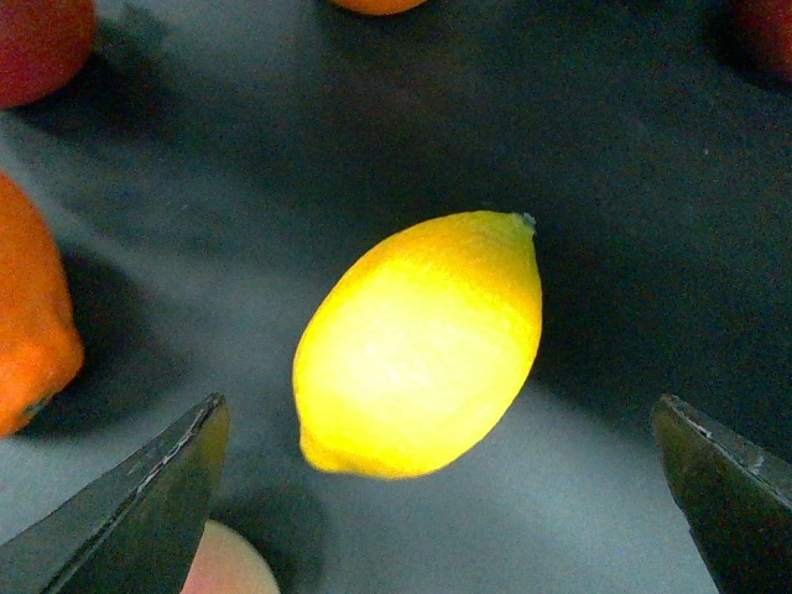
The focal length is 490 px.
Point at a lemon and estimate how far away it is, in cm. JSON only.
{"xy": [421, 347], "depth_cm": 12.1}
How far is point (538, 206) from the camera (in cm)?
21.1
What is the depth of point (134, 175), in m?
0.205
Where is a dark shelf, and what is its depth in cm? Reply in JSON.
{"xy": [644, 149], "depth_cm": 22.0}
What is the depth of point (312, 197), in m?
0.207
